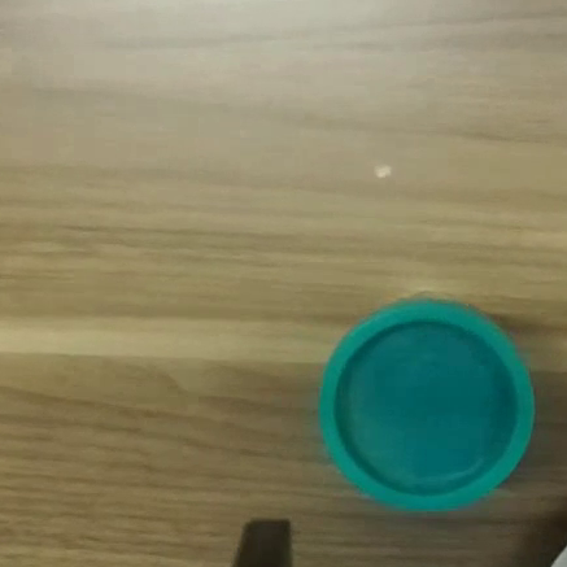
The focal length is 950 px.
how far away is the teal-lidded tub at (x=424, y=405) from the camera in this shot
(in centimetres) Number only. 22.7
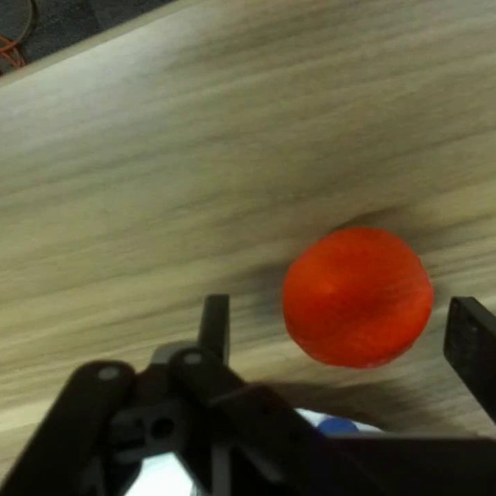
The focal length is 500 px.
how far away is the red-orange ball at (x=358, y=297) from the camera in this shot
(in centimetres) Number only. 13.5
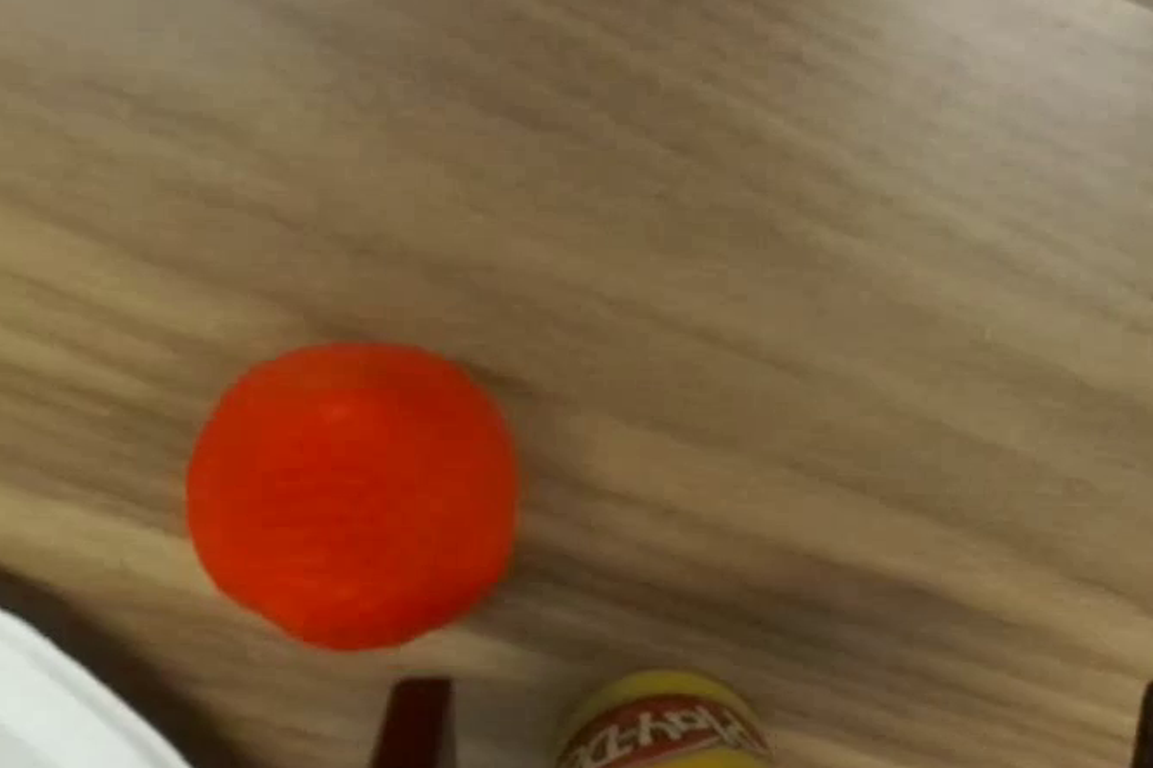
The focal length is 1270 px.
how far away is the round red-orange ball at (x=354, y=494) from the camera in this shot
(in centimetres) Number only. 15.6
